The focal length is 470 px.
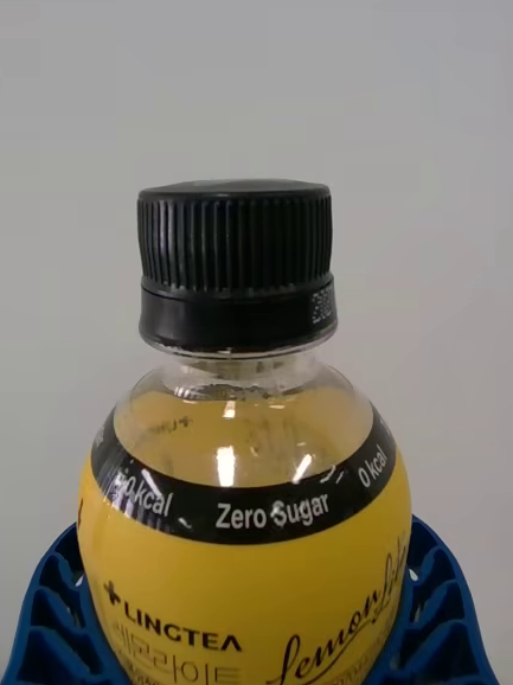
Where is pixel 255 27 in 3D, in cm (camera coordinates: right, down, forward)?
(0.0, -13.2, 19.3)

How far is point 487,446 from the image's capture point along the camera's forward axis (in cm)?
21.2

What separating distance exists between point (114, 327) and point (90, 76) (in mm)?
107

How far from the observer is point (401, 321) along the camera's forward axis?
0.203m

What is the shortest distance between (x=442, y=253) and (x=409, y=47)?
0.283 ft

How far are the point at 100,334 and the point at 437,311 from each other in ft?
0.489

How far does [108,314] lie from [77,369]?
29 mm

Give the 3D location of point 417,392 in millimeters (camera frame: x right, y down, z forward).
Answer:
(72, 22, 209)

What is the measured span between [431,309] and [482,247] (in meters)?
0.034

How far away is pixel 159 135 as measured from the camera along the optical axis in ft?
0.647

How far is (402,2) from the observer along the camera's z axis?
0.192 metres

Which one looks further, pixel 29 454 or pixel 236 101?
pixel 29 454

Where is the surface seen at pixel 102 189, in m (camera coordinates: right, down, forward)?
(-0.067, -0.067, 0.200)

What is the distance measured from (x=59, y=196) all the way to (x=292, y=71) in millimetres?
113

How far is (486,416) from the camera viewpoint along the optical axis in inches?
8.27

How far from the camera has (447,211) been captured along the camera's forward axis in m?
0.198

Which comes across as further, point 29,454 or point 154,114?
point 29,454

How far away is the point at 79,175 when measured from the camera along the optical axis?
0.655ft

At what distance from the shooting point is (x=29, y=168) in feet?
0.654

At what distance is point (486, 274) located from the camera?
0.658ft
